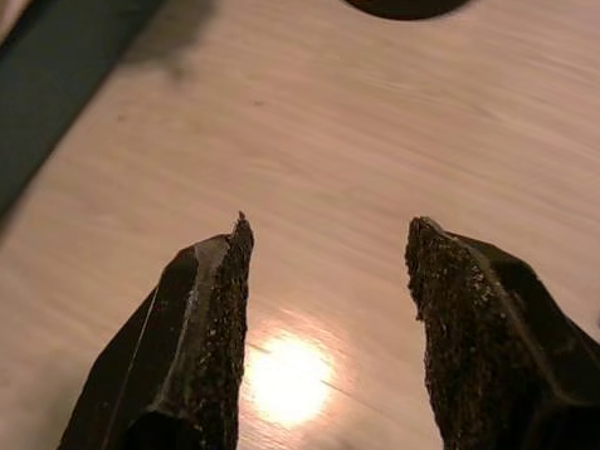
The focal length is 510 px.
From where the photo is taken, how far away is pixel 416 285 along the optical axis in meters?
0.108

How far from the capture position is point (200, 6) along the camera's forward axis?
0.915m

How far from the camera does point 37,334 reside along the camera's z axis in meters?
0.756

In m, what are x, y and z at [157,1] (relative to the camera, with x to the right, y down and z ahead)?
(-0.255, -0.399, 0.885)

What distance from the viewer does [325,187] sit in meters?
0.791

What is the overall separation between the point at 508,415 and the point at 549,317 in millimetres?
14

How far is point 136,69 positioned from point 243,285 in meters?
0.884

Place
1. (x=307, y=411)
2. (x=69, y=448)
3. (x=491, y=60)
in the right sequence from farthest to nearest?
1. (x=491, y=60)
2. (x=307, y=411)
3. (x=69, y=448)

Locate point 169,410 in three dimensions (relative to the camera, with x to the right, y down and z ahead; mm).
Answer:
(-15, 21, 59)

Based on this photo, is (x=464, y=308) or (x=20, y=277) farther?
(x=20, y=277)

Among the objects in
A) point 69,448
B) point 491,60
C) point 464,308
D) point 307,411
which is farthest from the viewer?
point 491,60

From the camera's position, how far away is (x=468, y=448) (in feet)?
0.254

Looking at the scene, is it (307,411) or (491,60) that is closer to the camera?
(307,411)

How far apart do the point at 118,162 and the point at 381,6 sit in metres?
0.521

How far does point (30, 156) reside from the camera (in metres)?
0.781

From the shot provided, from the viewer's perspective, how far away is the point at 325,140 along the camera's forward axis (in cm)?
81.6

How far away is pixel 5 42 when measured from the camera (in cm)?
61.6

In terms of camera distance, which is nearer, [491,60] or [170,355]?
[170,355]

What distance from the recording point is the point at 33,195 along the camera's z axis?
82.3 cm

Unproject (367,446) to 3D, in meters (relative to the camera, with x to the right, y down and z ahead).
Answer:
(0.080, 0.265, 0.624)

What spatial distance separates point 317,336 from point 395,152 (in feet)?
1.042

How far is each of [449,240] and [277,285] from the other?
641 millimetres
